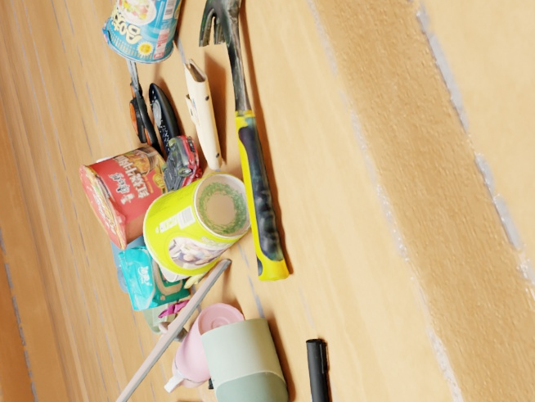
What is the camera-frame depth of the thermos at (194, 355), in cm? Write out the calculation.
Opposite edges: (223, 303), (171, 392)
Actual size parallel to the image plane ≈ 14.1 cm
Size in pixels = sqrt((223 - 171)^2 + (392 - 303)^2) = 103 px
Focal length ≈ 750 px
Depth = focal length * actual size / size in pixels = 750 * 14.1 / 103 = 102.7 cm
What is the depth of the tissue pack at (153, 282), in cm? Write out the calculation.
Opposite edges: (141, 245), (161, 306)
Actual size parallel to the image plane ≈ 9.6 cm
Size in pixels = sqrt((161 - 141)^2 + (306 - 245)^2) = 64 px
Depth = focal length * actual size / size in pixels = 750 * 9.6 / 64 = 112.5 cm
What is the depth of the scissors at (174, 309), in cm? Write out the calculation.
Opposite edges: (158, 316), (187, 303)
Actual size parallel to the image plane ≈ 5.0 cm
Size in pixels = sqrt((187 - 158)^2 + (316 - 303)^2) = 32 px
Depth = focal length * actual size / size in pixels = 750 * 5.0 / 32 = 117.2 cm
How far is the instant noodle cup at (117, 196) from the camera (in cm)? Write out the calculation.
Opposite edges: (96, 161), (125, 248)
Actual size parallel to the image plane ≈ 13.5 cm
Size in pixels = sqrt((125 - 96)^2 + (248 - 161)^2) = 92 px
Depth = focal length * actual size / size in pixels = 750 * 13.5 / 92 = 110.1 cm
